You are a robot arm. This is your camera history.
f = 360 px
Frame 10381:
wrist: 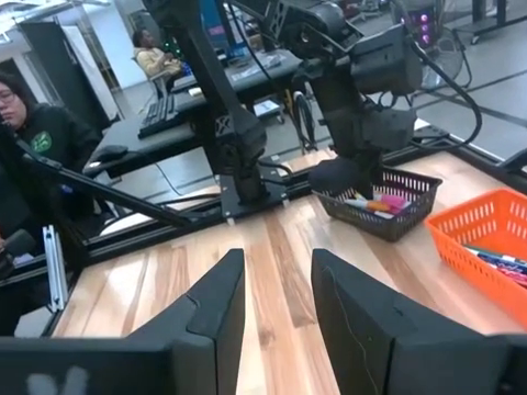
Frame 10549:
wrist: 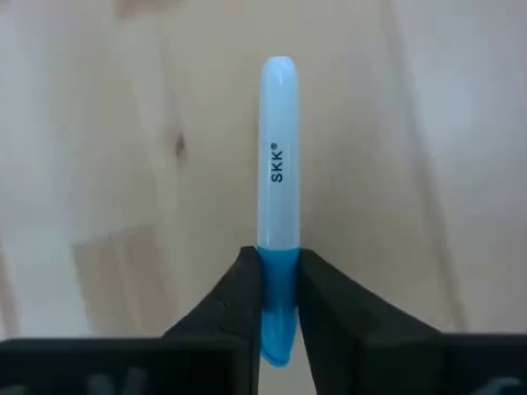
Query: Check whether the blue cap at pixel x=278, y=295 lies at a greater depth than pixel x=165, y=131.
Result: nope
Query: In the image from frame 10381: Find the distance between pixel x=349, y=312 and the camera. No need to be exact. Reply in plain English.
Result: I'd say 8 centimeters.
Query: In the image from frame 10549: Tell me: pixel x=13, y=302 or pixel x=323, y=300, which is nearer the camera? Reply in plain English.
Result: Pixel x=323, y=300, it seems.
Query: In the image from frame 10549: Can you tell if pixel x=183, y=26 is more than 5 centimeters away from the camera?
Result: yep
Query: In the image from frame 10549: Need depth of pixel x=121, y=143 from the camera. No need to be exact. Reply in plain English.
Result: 13 centimeters from the camera.
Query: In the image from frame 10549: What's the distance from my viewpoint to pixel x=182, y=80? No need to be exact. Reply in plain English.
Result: 12 centimeters.
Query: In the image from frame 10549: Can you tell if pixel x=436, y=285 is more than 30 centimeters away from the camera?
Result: nope
